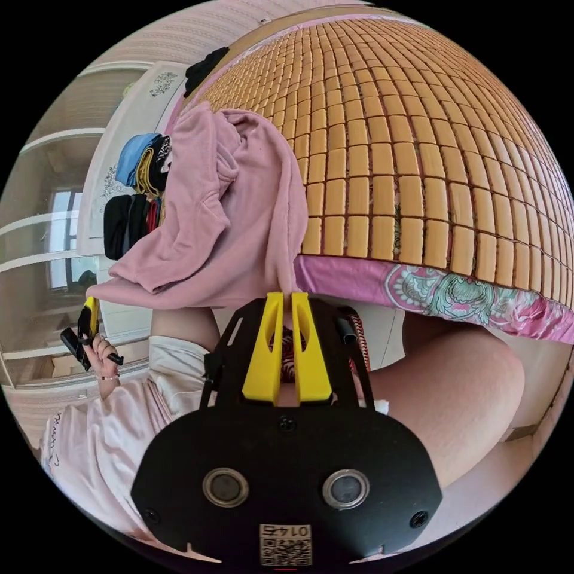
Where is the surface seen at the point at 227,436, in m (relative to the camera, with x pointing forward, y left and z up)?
(0.040, 0.019, -0.045)

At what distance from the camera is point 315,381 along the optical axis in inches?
2.47

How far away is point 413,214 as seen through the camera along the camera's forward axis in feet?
0.364

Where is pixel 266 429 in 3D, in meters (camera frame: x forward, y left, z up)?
(0.043, 0.007, -0.042)

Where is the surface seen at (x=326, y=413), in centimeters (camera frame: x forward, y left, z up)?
(4.7, -1.3, -4.0)

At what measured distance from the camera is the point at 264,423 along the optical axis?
44 millimetres

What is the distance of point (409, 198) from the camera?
10.9 cm

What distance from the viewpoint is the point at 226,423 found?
43mm

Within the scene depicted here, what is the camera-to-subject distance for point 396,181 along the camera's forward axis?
11.3cm

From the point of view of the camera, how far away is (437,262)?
103 mm

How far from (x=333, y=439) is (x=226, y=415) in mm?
36

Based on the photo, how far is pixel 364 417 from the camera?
4.4 cm

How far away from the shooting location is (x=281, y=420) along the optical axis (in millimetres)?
46
